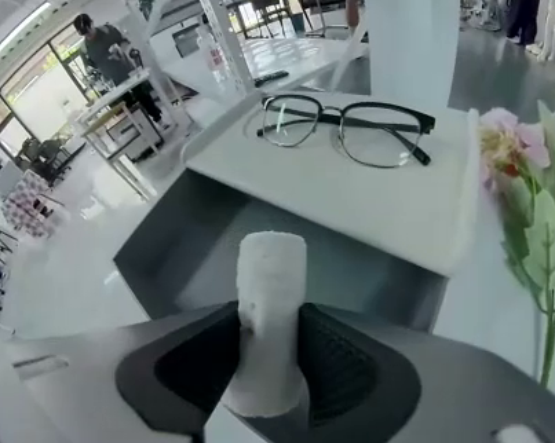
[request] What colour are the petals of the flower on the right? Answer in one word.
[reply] Pink
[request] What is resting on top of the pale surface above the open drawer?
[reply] A pair of glasses
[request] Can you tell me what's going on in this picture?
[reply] A gripper holds a white cylindrical object in front of an open grey drawer unit with eyeglasses on top, a flower to the right, and a person standing at a table in the bright room behind.
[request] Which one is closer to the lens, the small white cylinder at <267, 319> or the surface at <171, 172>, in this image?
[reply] That's the small white cylinder at <267, 319>.
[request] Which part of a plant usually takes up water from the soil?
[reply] The roots
